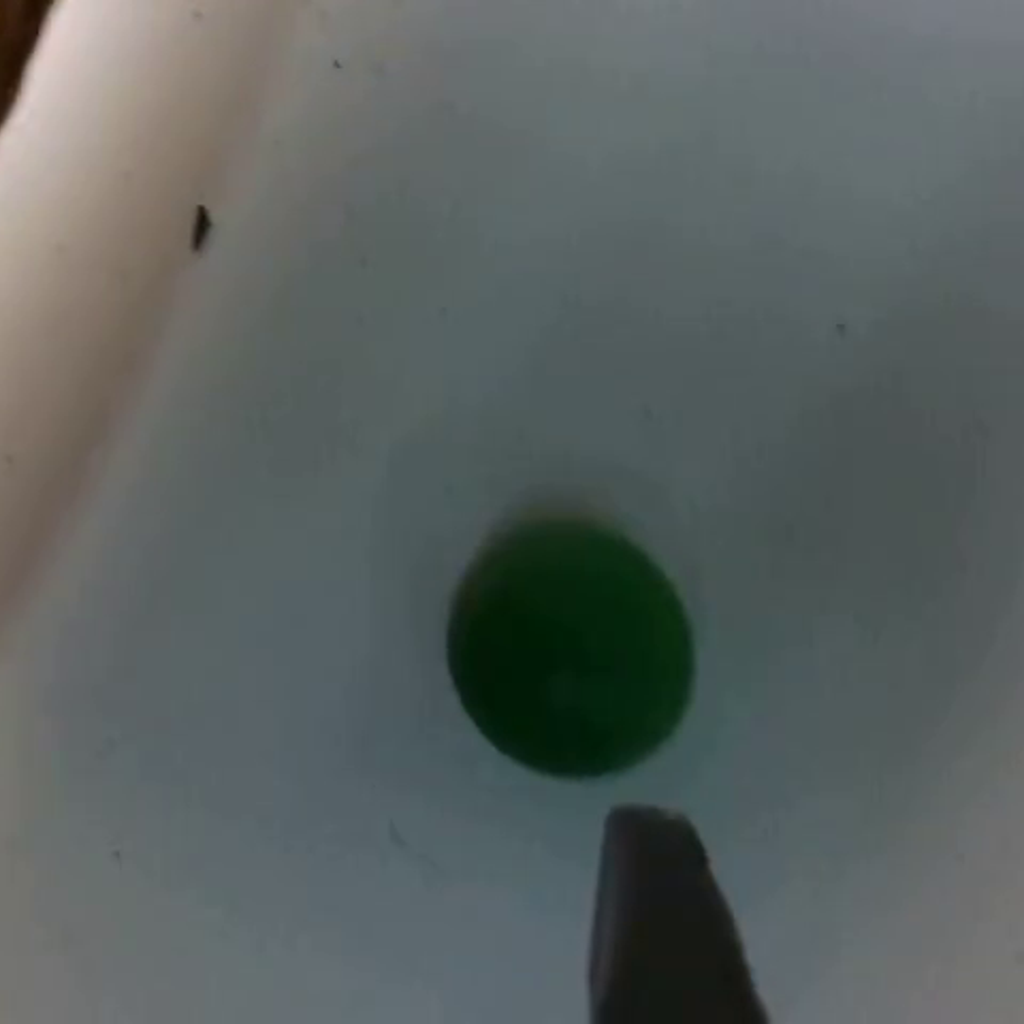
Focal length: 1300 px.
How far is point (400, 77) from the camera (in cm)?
28.3
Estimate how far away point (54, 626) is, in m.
0.29
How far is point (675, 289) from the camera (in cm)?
26.1
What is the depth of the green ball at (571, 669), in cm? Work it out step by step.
Physical span ≈ 4.9 cm
Endpoints: (571, 521), (571, 775)
Span in pixels = 775 − 521 = 254 px
Depth = focal length × physical span ÷ span in pixels = 1300 × 4.9 ÷ 254 = 25.1 cm
